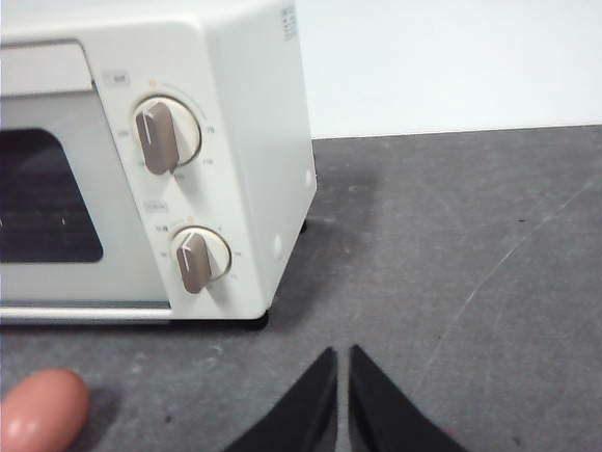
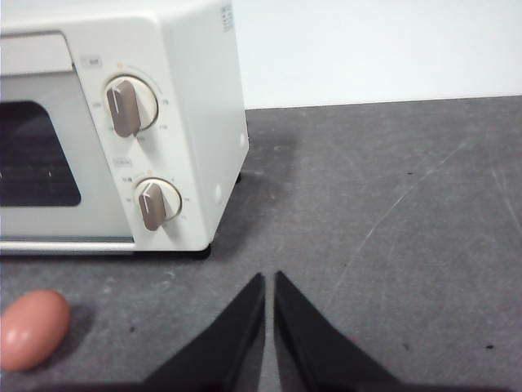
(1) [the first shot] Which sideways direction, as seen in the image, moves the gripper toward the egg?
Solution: left
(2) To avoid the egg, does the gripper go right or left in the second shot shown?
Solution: right
